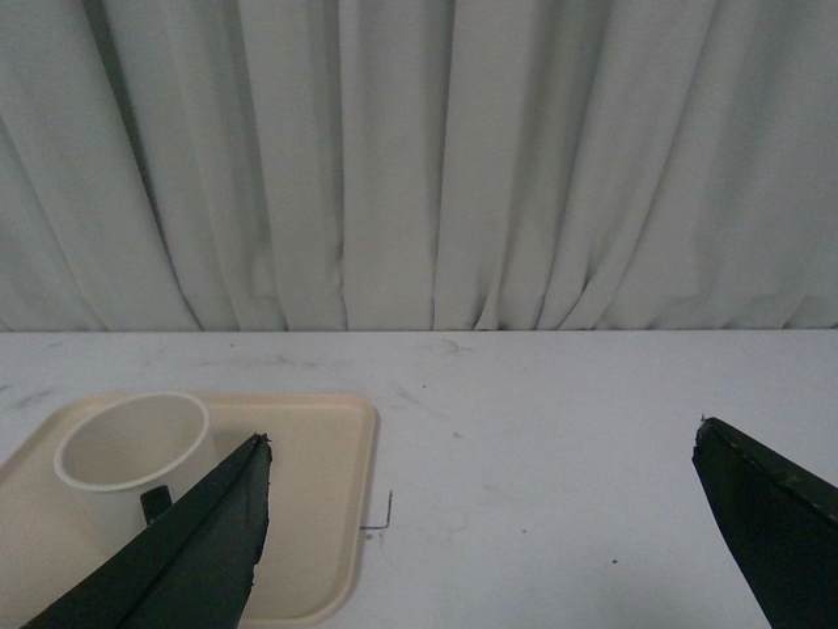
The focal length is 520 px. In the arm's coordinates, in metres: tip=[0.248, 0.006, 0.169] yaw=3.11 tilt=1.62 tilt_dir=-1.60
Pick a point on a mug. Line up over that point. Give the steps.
Mug: pixel (144, 448)
Spot straight below the gripper: below the picture
Gap right in the picture ≈ -0.229 m
Gap up in the picture ≈ 0.235 m
Picture right, in the arm's axes = (cos(yaw), sin(yaw)) = (cos(3.11), sin(3.11)) = (-1.000, 0.032)
Picture up, in the arm's axes = (-sin(yaw), cos(yaw)) = (-0.032, -1.000)
Move = gap right × picture right + gap up × picture up = -0.229 × (-1.000, 0.032) + 0.235 × (-0.032, -1.000) = (0.221, -0.242) m
New position = tip + move = (0.248, 0.006) + (0.221, -0.242) = (0.469, -0.236) m
Distance to move = √(0.221² + (-0.242)²) = 0.328 m
Lined up already (within 0.02 m)? 0.328 ≥ 0.02, so no
